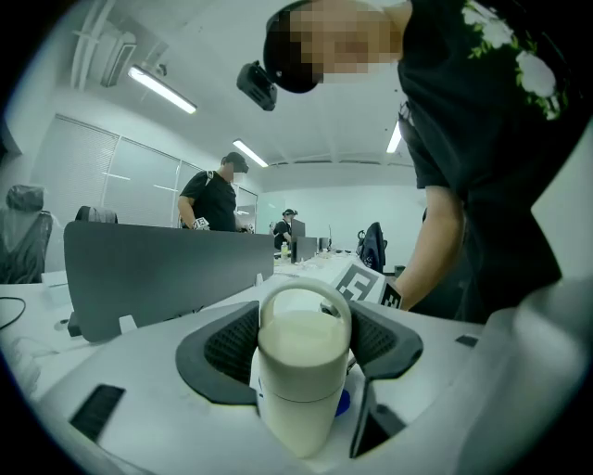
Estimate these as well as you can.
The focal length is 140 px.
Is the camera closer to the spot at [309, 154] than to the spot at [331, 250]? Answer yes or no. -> no
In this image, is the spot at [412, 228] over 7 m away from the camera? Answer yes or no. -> no
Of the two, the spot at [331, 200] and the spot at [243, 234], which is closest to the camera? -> the spot at [243, 234]
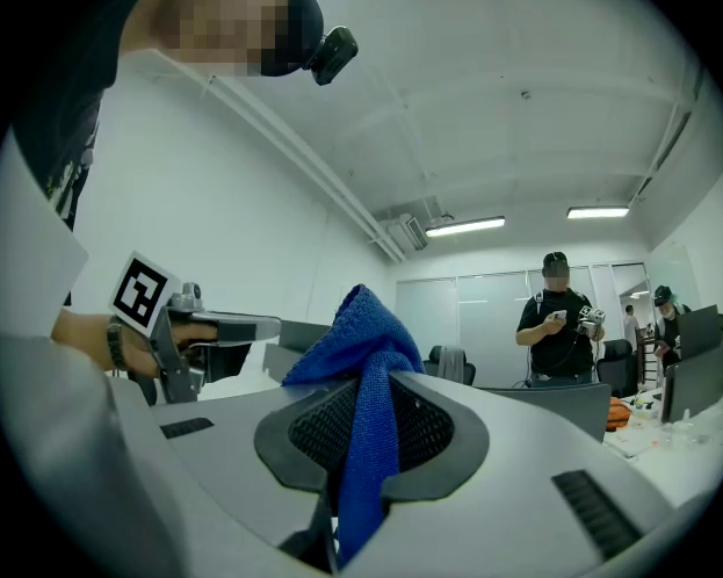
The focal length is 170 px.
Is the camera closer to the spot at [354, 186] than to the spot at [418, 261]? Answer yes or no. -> yes
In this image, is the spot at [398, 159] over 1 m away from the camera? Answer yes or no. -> yes
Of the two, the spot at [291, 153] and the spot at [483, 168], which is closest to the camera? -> the spot at [291, 153]
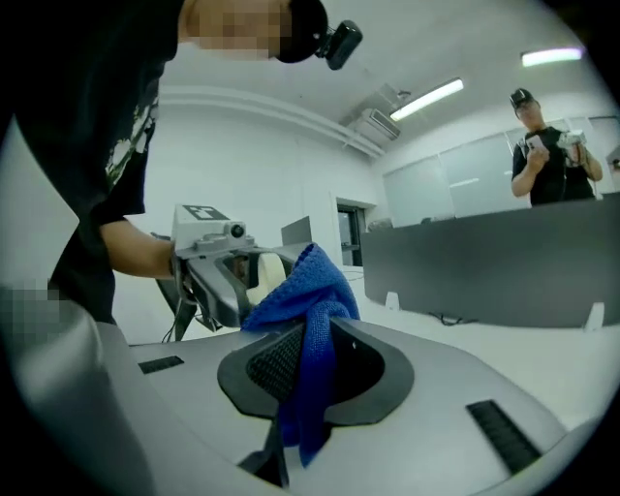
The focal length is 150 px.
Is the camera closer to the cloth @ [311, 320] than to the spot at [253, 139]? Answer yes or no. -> yes
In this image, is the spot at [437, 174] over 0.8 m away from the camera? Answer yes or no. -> yes
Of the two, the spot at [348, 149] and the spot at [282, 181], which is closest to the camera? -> the spot at [282, 181]
